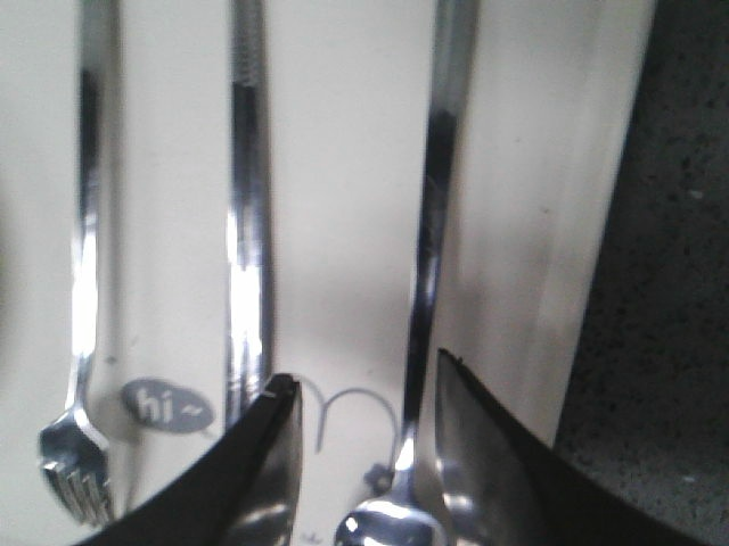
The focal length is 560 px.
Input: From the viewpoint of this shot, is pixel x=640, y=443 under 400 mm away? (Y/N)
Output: Y
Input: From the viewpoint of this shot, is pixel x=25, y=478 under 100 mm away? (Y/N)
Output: N
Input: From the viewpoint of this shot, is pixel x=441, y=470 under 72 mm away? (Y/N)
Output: N
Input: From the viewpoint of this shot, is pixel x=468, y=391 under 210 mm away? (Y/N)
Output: Y
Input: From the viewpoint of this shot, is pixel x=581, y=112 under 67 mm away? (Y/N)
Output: N
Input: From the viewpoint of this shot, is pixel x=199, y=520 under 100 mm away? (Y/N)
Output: Y
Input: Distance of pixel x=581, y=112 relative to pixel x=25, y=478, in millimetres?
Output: Around 209 mm.
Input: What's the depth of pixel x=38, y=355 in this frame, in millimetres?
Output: 183 mm or so.
